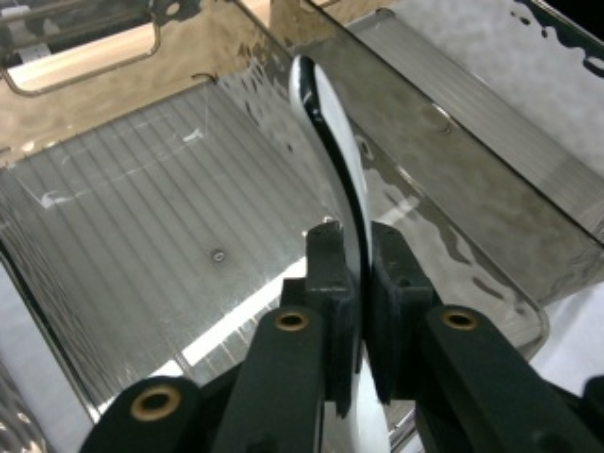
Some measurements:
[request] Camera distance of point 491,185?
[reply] The depth is 214mm.
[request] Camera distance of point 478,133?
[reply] The depth is 317mm.
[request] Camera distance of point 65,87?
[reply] The depth is 239mm.
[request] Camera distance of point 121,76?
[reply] The depth is 257mm.
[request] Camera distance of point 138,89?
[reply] The depth is 268mm.
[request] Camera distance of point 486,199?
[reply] The depth is 223mm.
